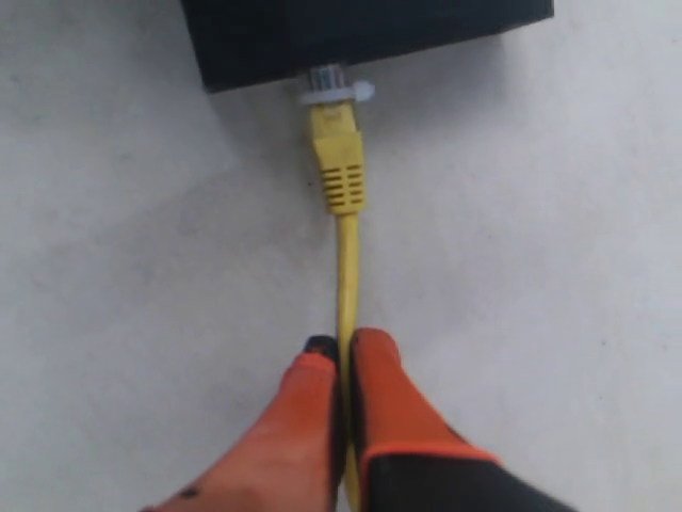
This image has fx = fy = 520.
Does the point at (406, 92) appear closer to the camera than the black network box at (352, 32) in this picture?
No.
Along the viewing direction, how far away is the point at (674, 225)?
0.166 m.
How much distance separates the camera from the point at (522, 212)?
0.154 m.
Using depth, how far is the point at (522, 212) from the black network box at (352, 32)?
0.080 m.
what is distance of the point at (232, 288) to the camera
0.137 m.
Is the point at (306, 291) less than 0.3 m away from where the picture was taken?
Yes.
Please report the distance between the lens and the point at (441, 389).
0.154 m.
